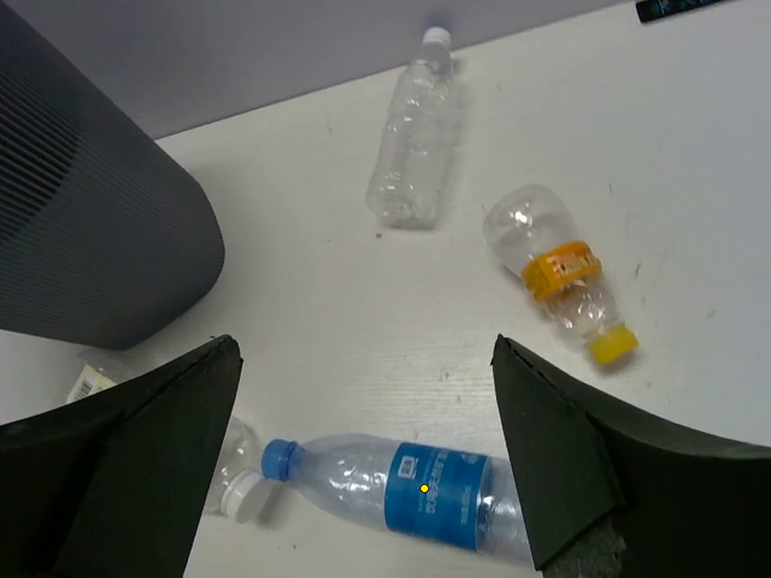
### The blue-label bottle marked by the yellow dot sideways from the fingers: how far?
32 mm to the right

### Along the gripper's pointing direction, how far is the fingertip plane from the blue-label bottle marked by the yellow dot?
~19 mm

